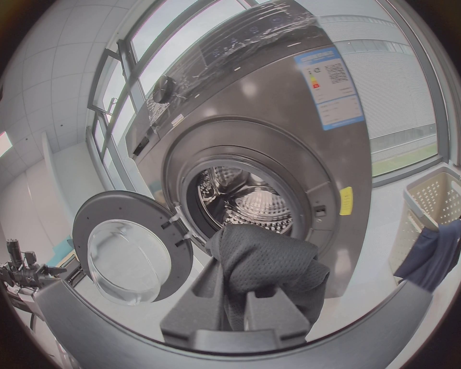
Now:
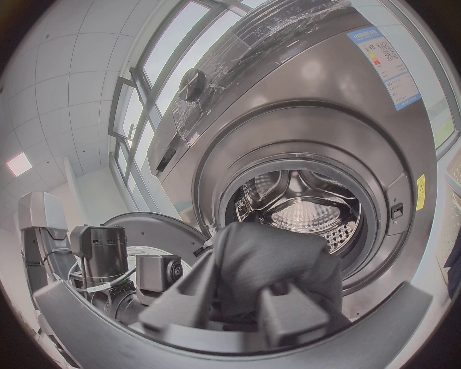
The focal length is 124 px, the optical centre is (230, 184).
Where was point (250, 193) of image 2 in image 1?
[218, 178]
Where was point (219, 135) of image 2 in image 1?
[181, 134]
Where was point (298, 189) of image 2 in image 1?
[259, 179]
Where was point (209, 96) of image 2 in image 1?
[175, 102]
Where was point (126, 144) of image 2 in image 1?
[105, 119]
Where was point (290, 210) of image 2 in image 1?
[251, 197]
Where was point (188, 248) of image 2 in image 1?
[157, 222]
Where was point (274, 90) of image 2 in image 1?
[221, 105]
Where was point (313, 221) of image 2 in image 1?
[268, 209]
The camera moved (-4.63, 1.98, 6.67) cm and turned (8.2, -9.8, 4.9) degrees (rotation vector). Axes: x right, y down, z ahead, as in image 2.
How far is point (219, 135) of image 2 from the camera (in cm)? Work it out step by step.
In image 1: (181, 134)
Lens distortion: too large to triangulate
Estimated depth ≈ 19.6 cm
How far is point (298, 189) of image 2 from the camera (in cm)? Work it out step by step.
In image 1: (259, 179)
Lens distortion: too large to triangulate
Estimated depth ≈ 44.2 cm
